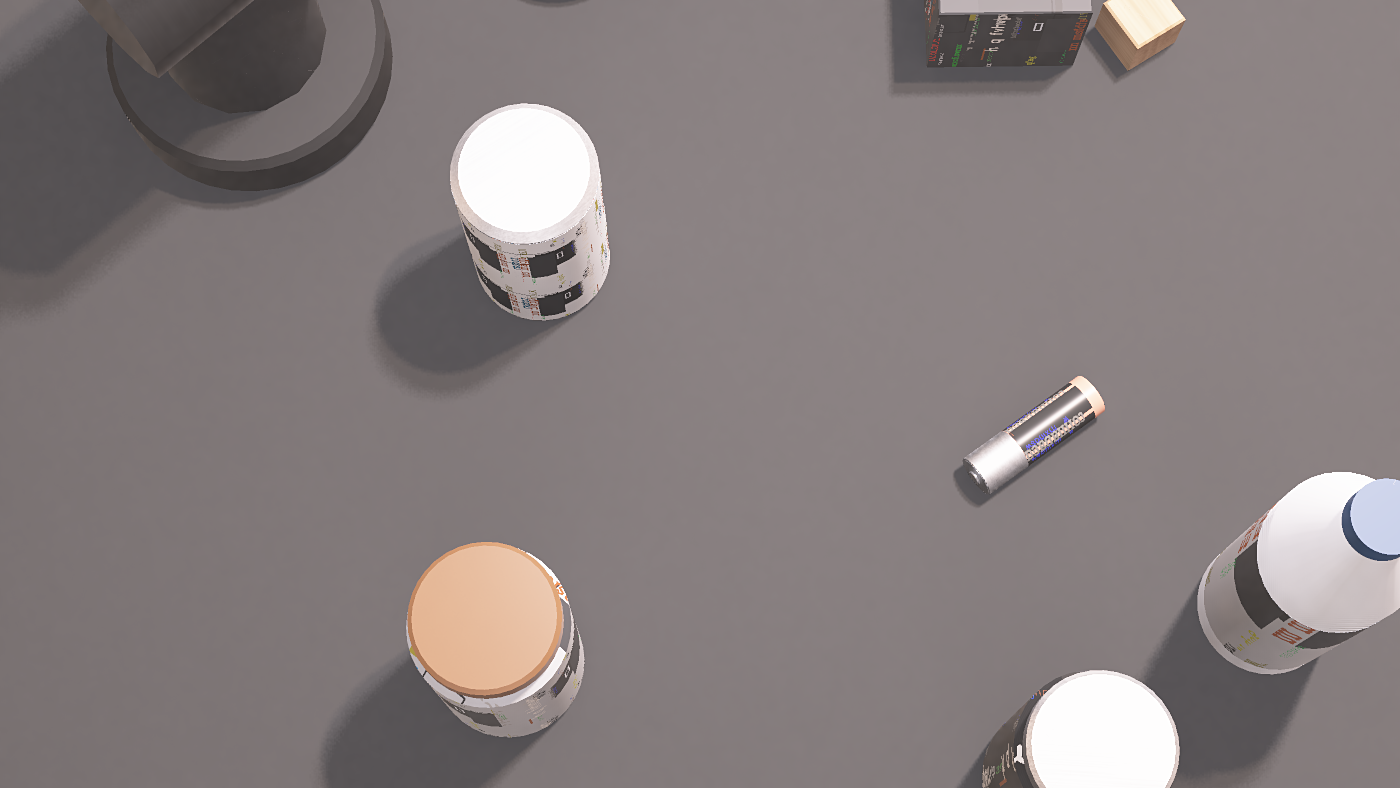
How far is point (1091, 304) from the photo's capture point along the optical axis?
110.1 cm

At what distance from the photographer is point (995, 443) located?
3.490 feet

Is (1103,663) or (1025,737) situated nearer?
(1025,737)

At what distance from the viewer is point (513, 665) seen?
92.4cm

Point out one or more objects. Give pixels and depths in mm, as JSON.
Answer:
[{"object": "bottle", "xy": [1305, 574], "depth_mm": 910}, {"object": "battery", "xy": [1034, 434], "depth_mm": 1063}]

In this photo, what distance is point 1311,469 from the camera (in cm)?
107.9

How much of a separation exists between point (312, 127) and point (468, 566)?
0.883 feet

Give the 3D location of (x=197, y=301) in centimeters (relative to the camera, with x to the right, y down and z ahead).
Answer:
(-24.6, -4.5, 110.3)

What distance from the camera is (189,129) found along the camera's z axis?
108.9cm

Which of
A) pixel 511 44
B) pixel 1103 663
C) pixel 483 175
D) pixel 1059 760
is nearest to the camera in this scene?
pixel 1059 760

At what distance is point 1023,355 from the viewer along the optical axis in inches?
43.10

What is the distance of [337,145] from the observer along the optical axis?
1102 mm

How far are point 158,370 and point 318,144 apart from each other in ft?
0.441

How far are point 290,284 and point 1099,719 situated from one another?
45.1cm

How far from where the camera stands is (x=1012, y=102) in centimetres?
113.0

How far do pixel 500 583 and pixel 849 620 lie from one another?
20.1cm

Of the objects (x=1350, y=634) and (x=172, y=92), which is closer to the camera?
(x=1350, y=634)

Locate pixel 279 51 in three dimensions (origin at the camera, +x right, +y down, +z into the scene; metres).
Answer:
(-0.195, -0.159, 1.047)
